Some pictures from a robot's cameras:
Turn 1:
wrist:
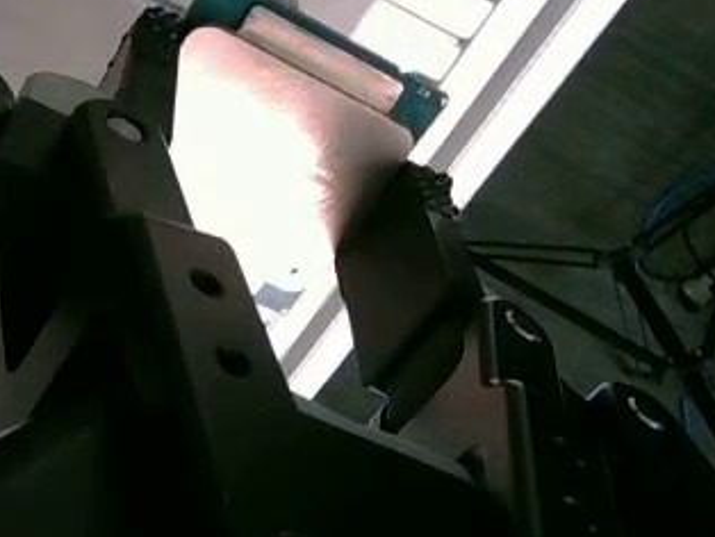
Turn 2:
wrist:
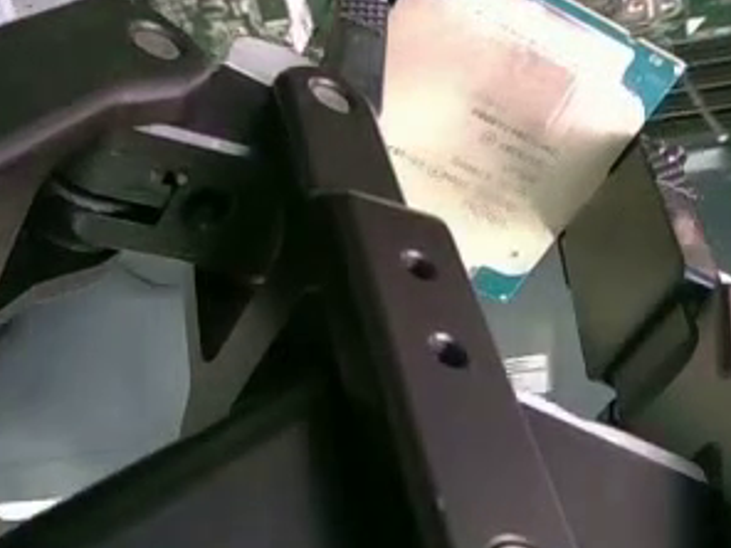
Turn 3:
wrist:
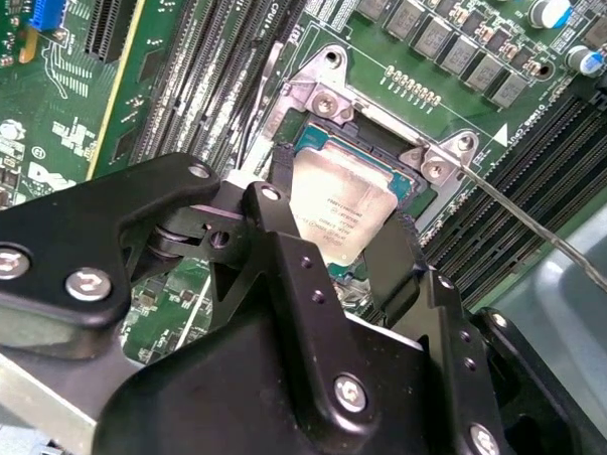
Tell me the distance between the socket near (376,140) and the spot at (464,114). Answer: 3.1 centimetres
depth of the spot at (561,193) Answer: 14.7 centimetres
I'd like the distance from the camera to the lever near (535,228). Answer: 10.5 centimetres
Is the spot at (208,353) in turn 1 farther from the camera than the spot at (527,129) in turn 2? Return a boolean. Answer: False
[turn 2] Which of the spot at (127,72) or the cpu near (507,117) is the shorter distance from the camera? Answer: The spot at (127,72)
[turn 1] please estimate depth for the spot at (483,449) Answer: 10.0 centimetres
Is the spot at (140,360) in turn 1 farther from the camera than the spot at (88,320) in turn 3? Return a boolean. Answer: True
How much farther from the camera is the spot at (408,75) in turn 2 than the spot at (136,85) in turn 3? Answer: 2.2 centimetres
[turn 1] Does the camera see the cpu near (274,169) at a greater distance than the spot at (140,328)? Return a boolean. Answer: True
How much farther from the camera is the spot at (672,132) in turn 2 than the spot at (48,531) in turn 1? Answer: 30.1 centimetres
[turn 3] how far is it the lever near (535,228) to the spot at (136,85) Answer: 12.0 centimetres
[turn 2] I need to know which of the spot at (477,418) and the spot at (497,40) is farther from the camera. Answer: The spot at (497,40)
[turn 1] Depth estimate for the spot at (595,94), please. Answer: 127.3 centimetres
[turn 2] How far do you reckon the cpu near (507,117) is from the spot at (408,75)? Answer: 1.6 centimetres
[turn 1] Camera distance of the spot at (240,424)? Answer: 7.3 centimetres
